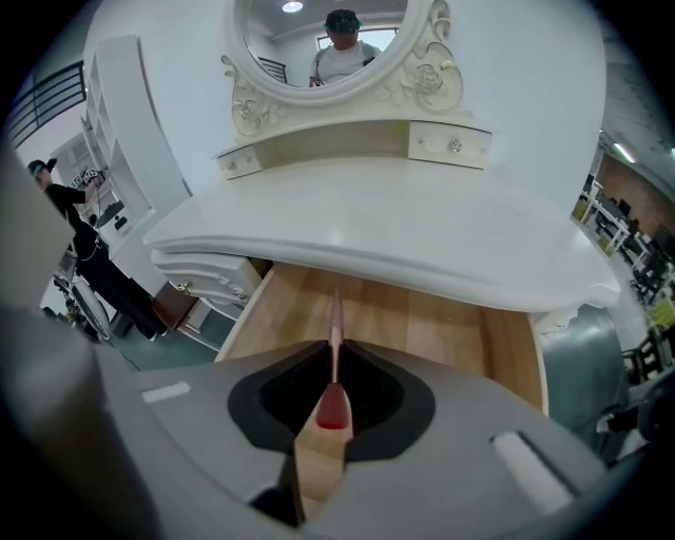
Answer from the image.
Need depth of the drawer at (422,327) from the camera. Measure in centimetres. 19.6cm.
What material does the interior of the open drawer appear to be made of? The interior of the open drawer appears to be made of light-coloured wood.
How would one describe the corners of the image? The corners are darkened, as is typical of a wide-angle fisheye lens.
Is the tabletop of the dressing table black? No, it is white.
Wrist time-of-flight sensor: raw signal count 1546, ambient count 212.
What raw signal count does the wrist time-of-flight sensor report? The wrist time-of-flight sensor reports a raw signal count of 1546.
